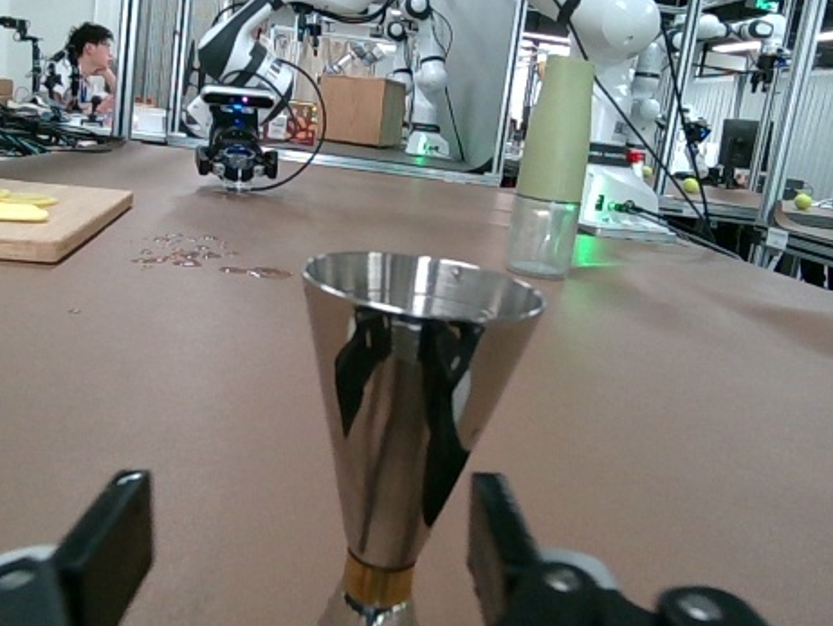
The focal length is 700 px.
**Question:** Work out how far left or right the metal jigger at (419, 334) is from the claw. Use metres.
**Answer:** Right by 0.021 metres

